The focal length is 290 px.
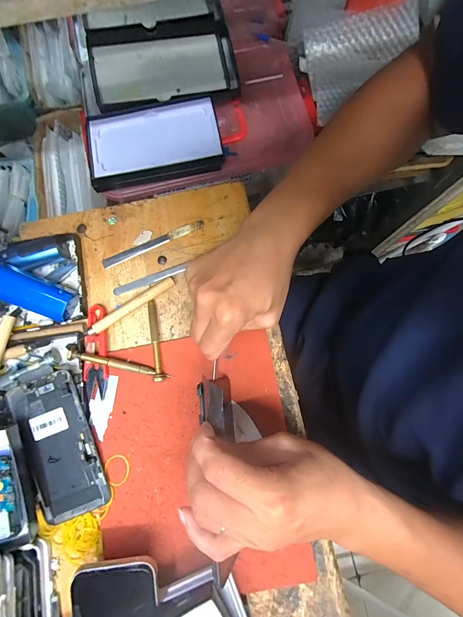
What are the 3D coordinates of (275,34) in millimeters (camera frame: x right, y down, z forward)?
(65, -406, 428)

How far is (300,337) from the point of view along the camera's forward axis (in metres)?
0.474

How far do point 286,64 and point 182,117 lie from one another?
0.188 m

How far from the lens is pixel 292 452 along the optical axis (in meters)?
0.227

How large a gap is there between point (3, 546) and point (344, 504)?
0.296 metres

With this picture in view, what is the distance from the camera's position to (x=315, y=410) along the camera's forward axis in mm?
446

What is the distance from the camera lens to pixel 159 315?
33.6cm

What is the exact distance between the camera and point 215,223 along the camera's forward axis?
0.356 meters

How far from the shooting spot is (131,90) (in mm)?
397

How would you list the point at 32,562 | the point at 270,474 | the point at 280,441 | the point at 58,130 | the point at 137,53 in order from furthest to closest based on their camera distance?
the point at 58,130 → the point at 137,53 → the point at 32,562 → the point at 280,441 → the point at 270,474

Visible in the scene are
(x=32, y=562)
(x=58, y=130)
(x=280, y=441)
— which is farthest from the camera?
(x=58, y=130)

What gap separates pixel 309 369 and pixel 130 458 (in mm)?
291

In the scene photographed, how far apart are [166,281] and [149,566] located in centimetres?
27.0

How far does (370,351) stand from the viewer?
35.6 cm

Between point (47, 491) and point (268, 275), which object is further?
point (47, 491)

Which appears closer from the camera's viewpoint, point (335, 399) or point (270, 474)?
point (270, 474)

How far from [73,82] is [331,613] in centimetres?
78.8

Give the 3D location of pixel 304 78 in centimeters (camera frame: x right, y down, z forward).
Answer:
(11.1, -35.0, 43.9)

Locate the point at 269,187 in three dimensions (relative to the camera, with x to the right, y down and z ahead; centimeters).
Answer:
(6.3, -20.0, 47.8)

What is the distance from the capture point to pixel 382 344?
12.83 inches

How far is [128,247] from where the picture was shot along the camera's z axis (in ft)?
1.147

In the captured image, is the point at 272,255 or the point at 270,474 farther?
the point at 272,255

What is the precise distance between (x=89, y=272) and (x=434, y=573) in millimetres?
428
